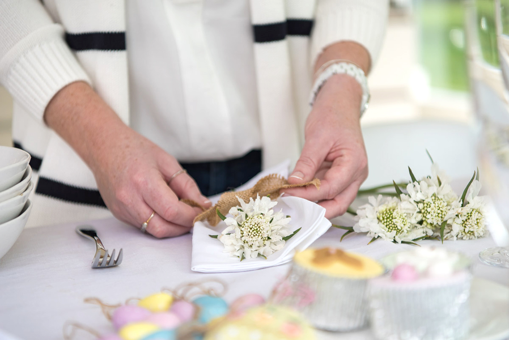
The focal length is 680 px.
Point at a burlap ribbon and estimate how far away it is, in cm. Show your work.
Position in the image: (245, 194)
Edges: (194, 218), (317, 178)
Apparent size = √((317 - 194)² + (218 - 178)²) = 129 px
Physical size ≈ 13.9 cm
Depth = focal length × physical size / apparent size = 680 × 13.9 / 129 = 73.3 cm
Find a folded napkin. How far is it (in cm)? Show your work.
Position in the image: (299, 242)
Edges: (191, 261), (324, 209)
Apparent size = √((324 - 191)² + (261 - 209)²) = 143 px
Physical size ≈ 13.8 cm
Depth = focal length × physical size / apparent size = 680 × 13.8 / 143 = 65.6 cm
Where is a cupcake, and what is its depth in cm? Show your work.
Position in the image: (329, 287)
Edges: (275, 287), (381, 274)
Apparent size = √((381 - 275)² + (287 - 274)²) = 107 px
Physical size ≈ 7.9 cm
Depth = focal length × physical size / apparent size = 680 × 7.9 / 107 = 50.2 cm
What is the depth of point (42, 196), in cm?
91.8
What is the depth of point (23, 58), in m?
0.82
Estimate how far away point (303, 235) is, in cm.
63.5
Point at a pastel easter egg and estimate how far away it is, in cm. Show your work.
Position in the image: (128, 315)
Edges: (111, 320), (149, 310)
Apparent size = √((149 - 111)² + (320 - 310)²) = 39 px
Physical size ≈ 2.9 cm
Depth = focal length × physical size / apparent size = 680 × 2.9 / 39 = 50.6 cm
